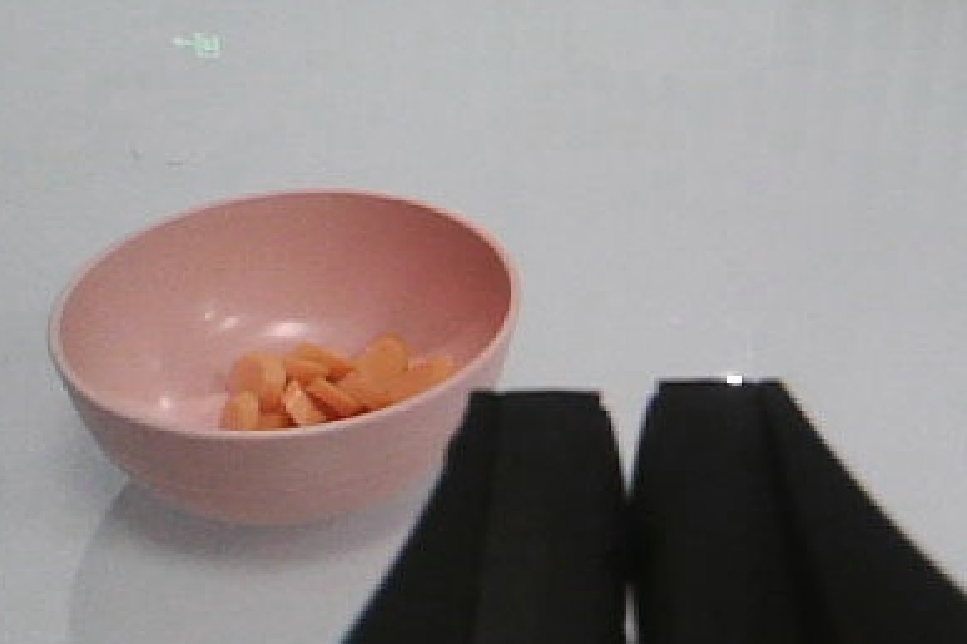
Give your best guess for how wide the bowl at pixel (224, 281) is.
12.3 centimeters.
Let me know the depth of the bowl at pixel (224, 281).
41.4 centimeters.
